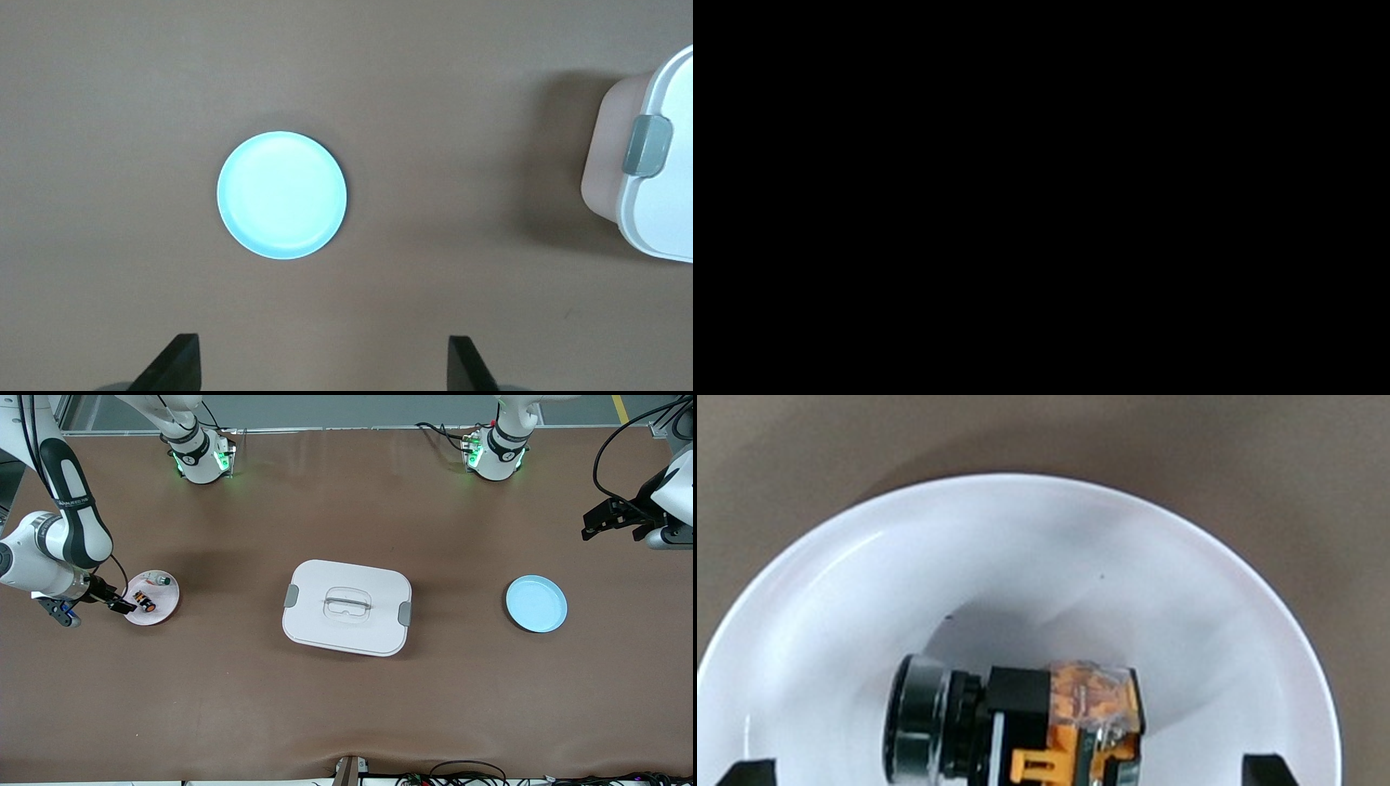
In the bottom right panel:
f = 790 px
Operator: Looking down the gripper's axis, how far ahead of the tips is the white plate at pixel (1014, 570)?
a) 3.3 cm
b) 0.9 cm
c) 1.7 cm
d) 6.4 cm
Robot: d
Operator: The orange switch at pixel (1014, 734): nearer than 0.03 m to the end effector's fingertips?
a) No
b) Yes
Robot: a
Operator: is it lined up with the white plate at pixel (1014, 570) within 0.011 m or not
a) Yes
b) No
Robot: b
